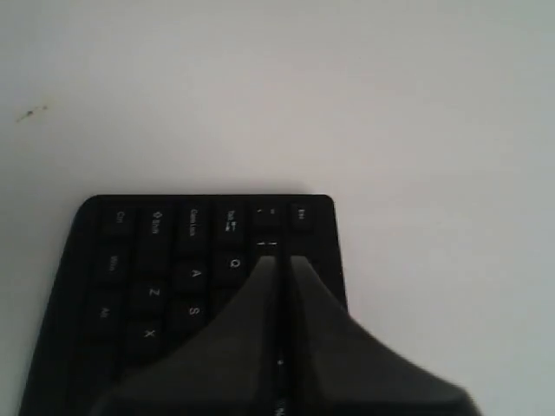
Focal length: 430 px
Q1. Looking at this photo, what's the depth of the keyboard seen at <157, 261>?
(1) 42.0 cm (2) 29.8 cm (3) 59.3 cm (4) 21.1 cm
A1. 4

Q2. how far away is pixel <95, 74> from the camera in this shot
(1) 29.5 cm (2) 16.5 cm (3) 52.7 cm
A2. 1

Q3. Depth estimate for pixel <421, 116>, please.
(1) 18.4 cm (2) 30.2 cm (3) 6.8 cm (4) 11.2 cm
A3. 2

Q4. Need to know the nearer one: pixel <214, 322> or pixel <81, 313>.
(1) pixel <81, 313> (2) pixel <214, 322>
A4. 2

